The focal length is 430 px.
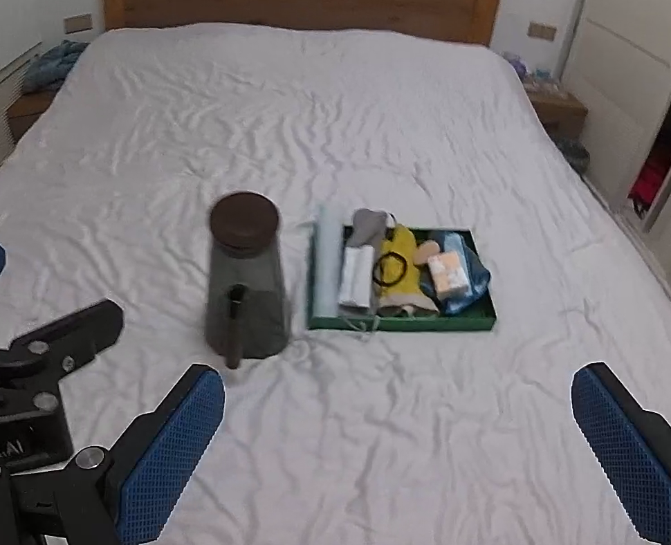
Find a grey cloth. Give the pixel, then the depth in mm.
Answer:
[368,222], 730 mm

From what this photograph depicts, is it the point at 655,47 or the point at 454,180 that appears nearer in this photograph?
the point at 454,180

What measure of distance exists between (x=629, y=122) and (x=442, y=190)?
1154 mm

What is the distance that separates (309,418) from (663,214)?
5.212ft

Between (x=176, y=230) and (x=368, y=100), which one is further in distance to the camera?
(x=368, y=100)

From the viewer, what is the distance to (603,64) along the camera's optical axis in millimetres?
1421

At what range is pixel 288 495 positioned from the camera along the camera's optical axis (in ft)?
1.484

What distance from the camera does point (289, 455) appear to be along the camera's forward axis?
0.487m

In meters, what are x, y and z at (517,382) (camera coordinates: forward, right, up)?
(0.565, 0.258, -0.164)

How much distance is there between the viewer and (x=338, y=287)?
0.650 meters

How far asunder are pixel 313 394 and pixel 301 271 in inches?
8.63

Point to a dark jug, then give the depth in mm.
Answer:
(246, 283), 505 mm

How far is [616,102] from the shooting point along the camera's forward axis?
4.583 feet

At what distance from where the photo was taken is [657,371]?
56.5cm

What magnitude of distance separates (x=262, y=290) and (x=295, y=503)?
262 millimetres

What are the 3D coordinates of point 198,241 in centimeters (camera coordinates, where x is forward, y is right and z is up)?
(72.9, -24.4, 5.2)

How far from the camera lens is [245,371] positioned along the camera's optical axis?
1.859 ft

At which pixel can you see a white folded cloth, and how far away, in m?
(357, 274), 0.657 m

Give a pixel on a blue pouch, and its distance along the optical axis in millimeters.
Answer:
[476,280], 665 millimeters

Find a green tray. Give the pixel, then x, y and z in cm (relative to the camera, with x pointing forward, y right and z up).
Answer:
(447,321), at (61.6, 16.4, -7.4)

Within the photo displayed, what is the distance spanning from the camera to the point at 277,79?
118.0cm

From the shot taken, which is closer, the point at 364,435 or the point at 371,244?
the point at 364,435
